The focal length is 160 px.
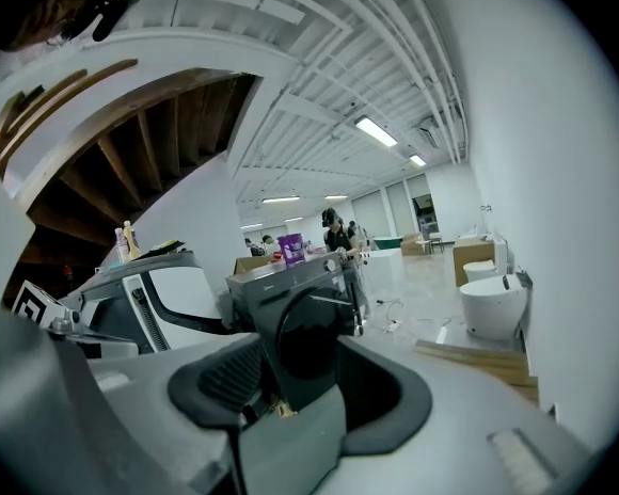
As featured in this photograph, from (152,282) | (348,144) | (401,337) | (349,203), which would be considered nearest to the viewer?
(152,282)

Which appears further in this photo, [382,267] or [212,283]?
[382,267]

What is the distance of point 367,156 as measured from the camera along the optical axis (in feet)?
11.141

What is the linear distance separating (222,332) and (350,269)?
129.0 cm

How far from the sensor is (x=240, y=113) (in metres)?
1.364

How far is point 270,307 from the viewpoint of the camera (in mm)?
661

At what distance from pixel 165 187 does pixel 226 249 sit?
1.037 meters

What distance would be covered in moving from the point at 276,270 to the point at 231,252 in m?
1.368

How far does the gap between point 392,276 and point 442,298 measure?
1076 millimetres

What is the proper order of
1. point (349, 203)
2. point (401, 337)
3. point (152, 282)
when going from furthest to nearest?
point (349, 203), point (401, 337), point (152, 282)

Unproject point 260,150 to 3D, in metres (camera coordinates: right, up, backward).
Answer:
(-0.768, 1.591, -2.366)

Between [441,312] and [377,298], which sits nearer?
[441,312]

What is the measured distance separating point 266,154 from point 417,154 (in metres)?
3.466

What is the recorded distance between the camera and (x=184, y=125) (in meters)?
0.991

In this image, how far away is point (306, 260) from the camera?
81.8 cm

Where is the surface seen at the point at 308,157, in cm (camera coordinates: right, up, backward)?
(0.7, 180.8, -302.6)

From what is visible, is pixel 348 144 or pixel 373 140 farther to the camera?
pixel 348 144

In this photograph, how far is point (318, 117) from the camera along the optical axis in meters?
1.726

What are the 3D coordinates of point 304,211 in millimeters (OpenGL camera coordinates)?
(-153, 1192, -5313)

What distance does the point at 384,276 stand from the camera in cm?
302.2

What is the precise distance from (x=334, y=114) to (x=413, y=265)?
11.977 ft

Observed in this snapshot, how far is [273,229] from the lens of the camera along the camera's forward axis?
5214 millimetres

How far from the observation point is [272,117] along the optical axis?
1703mm
